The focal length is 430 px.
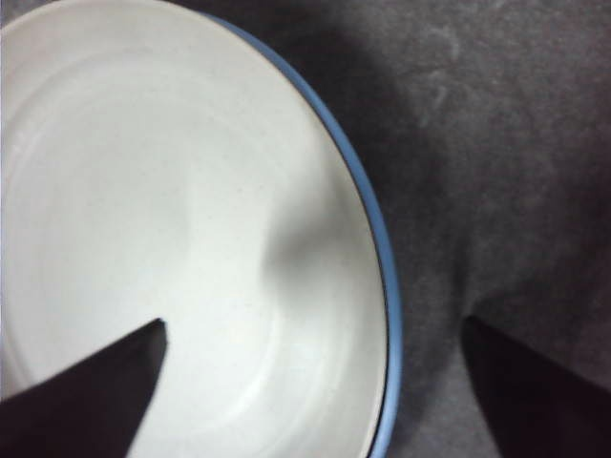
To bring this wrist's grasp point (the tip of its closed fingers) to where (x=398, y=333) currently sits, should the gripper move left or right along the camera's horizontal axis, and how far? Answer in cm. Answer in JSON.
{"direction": "right", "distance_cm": 2.1}

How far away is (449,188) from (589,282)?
0.044 metres

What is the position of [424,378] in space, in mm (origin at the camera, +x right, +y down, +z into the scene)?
(35, 47, 134)

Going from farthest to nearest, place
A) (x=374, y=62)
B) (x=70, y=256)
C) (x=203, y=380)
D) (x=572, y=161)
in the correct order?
(x=70, y=256)
(x=203, y=380)
(x=374, y=62)
(x=572, y=161)

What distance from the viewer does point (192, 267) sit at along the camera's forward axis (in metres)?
0.163

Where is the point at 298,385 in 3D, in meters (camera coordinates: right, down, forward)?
(-0.005, 0.054, 0.146)

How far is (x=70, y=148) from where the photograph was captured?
0.580 feet

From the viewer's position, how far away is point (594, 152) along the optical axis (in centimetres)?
11.0

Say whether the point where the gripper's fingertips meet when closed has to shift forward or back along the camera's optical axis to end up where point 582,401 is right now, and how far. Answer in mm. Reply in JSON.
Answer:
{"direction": "back", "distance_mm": 45}

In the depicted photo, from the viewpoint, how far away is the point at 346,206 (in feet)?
0.422

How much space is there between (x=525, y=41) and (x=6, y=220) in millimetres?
217

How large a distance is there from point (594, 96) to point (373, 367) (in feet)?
0.302

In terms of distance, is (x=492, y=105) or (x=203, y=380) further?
(x=203, y=380)

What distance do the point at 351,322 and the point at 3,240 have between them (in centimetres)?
17.0

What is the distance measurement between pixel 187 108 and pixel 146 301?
3.12 inches

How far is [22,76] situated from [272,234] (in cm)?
11.7

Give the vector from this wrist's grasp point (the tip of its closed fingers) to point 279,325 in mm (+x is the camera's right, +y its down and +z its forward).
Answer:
(-13, 4, 25)

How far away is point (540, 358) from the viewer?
9.5cm

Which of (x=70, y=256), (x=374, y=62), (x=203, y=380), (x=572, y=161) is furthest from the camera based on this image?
(x=70, y=256)

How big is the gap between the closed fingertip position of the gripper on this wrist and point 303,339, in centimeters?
2.2

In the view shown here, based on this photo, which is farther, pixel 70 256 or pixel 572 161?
pixel 70 256

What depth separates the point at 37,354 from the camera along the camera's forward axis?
0.196 meters

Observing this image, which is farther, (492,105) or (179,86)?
(179,86)

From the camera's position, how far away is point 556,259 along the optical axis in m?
0.116

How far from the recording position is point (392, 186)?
13.4cm

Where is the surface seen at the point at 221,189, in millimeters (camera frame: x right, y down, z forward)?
(-32, -14, 153)

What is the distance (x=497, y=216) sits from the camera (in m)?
0.122
